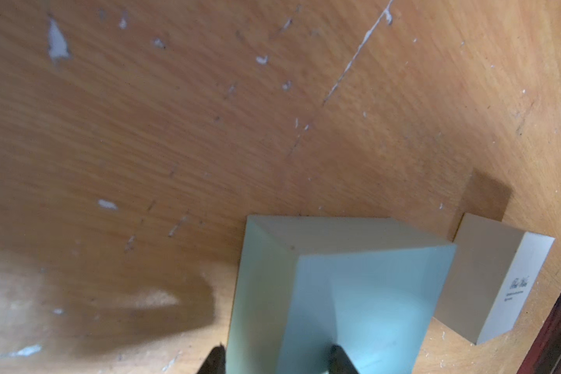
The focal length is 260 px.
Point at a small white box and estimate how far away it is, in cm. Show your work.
Pixel: (501, 254)
Endpoints: (467, 340), (509, 226)
Size in the image = √((509 − 467)² + (340 − 226)²) = 121 px
True size ≈ 8.0 cm
Distance from the camera = focal length × true size ÷ size in the image = 260 × 8.0 ÷ 121 = 17.2 cm
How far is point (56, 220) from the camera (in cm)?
7.3
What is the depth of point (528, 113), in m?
0.20
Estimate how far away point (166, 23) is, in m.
0.07
